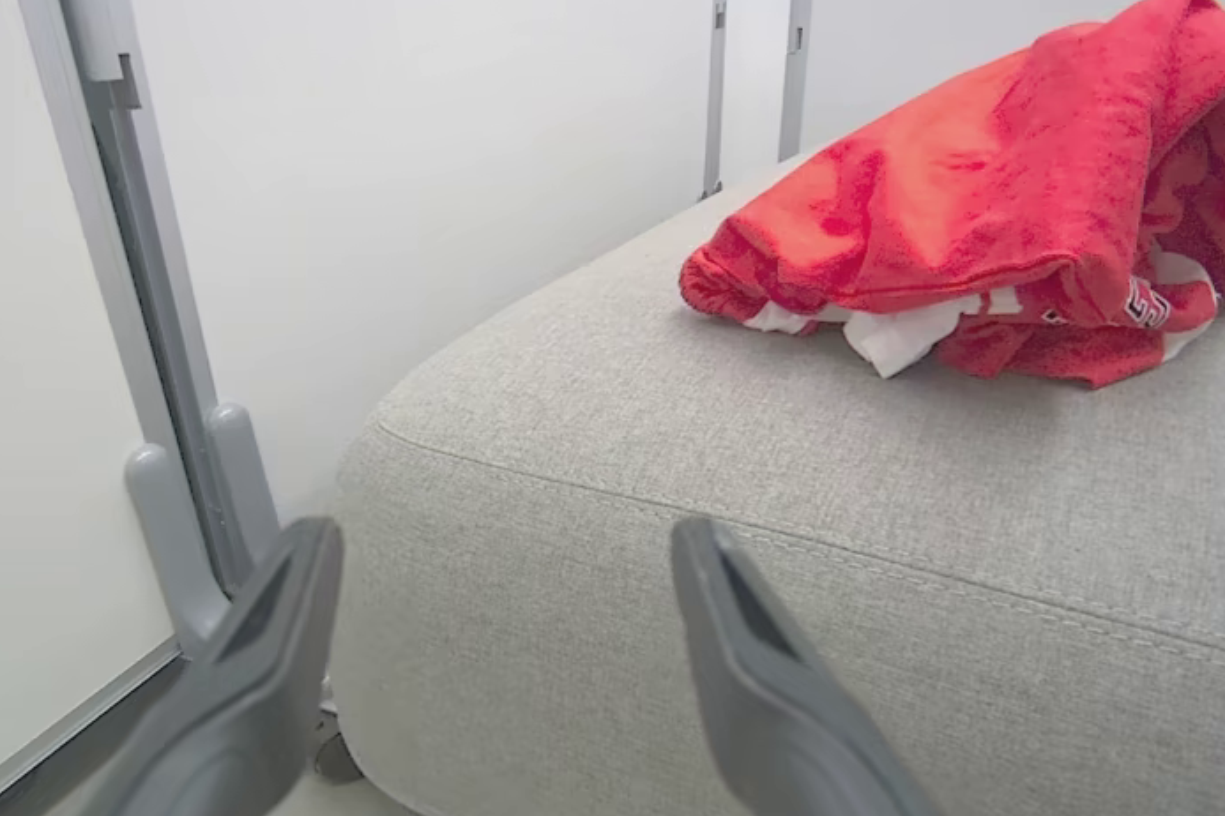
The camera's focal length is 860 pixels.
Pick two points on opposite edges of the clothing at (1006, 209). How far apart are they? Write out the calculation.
Physical size ≈ 14.5 cm
Opposite edges: (947, 82), (1090, 386)
Size in pixels = √((1090 − 947)² + (386 − 82)²) = 336 px
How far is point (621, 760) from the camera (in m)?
0.371
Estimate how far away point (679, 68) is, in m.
1.289
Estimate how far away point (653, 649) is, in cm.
34.2
